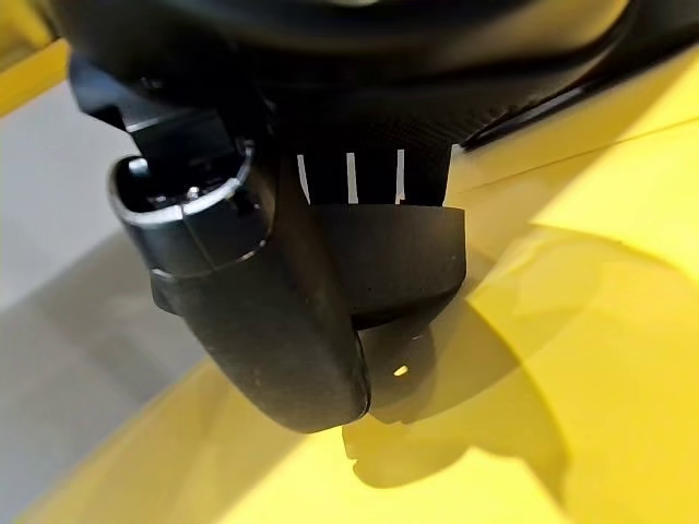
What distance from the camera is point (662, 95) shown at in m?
0.176

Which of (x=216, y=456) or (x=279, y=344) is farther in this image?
(x=216, y=456)

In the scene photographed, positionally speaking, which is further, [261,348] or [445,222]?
[445,222]

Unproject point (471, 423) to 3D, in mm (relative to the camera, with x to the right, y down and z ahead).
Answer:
(33, 40, 88)

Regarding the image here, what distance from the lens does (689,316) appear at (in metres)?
0.073

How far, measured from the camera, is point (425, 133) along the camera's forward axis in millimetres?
65

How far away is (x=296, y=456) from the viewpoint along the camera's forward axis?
11.9 cm

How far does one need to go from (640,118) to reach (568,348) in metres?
0.163

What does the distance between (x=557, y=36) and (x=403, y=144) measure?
30 millimetres

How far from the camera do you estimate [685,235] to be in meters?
0.093

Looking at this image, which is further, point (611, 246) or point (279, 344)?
point (611, 246)

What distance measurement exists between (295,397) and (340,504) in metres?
0.046

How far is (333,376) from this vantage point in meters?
0.068

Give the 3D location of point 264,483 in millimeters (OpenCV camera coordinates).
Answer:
(-30, 78, 121)

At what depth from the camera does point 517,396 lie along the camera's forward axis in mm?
86

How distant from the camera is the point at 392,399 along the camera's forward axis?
10.9 centimetres

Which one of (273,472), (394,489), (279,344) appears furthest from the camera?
(273,472)

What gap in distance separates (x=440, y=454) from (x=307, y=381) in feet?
0.149

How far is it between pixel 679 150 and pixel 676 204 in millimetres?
43

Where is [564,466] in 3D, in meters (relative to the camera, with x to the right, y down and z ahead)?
(0.044, 0.039, 0.066)

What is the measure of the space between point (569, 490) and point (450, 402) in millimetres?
36

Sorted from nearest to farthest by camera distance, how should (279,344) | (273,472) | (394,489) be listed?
(279,344), (394,489), (273,472)

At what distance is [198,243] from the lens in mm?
50
